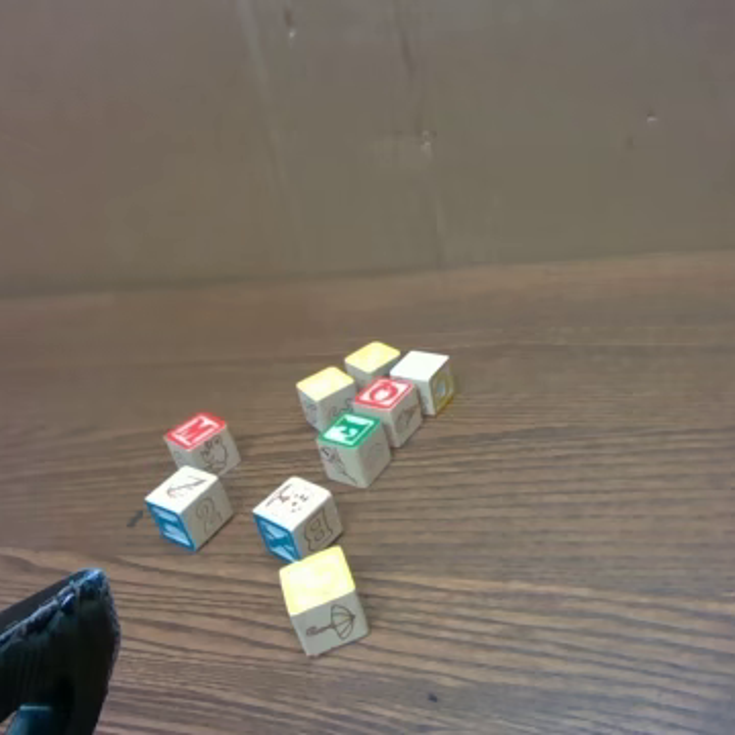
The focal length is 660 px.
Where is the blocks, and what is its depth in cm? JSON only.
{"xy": [295, 517], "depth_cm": 33.0}
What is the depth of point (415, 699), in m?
0.27
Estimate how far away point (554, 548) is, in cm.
32.4
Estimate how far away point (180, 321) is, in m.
0.64
